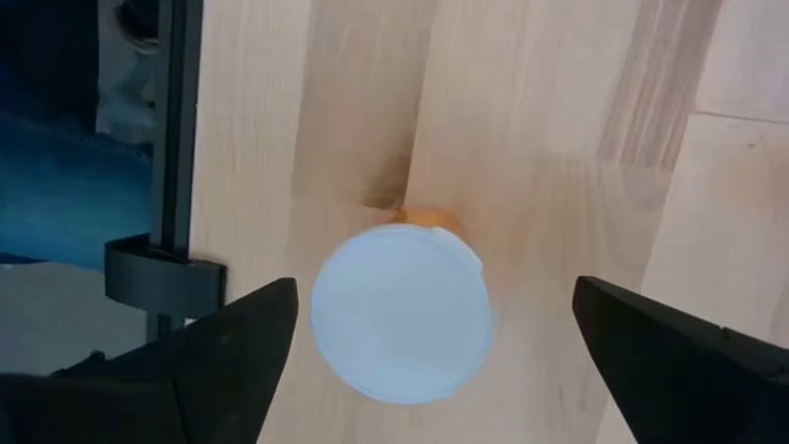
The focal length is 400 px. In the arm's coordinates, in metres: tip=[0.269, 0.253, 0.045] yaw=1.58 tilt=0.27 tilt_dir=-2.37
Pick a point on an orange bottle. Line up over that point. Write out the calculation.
Orange bottle: pixel (397, 312)
Where the gripper would land: (434, 292)
Offset right in the picture ≈ -0.008 m
Offset up in the picture ≈ -0.003 m
Picture right, in the arm's axes = (cos(yaw), sin(yaw)) = (cos(1.58), sin(1.58)) = (-0.009, 1.000)
Picture up, in the arm's axes = (-sin(yaw), cos(yaw)) = (-1.000, -0.009)
Move = offset right × picture right + offset up × picture up = -0.008 × (-0.009, 1.000) + (-0.003) × (-1.000, -0.009) = (0.003, -0.008) m
Target = tip + move = (0.269, 0.253) + (0.003, -0.008) = (0.272, 0.245) m
Distance to move = √(0.003² + (-0.008)²) = 0.009 m
Lined up already (within 0.02 m)? 0.009 < 0.02, so yes
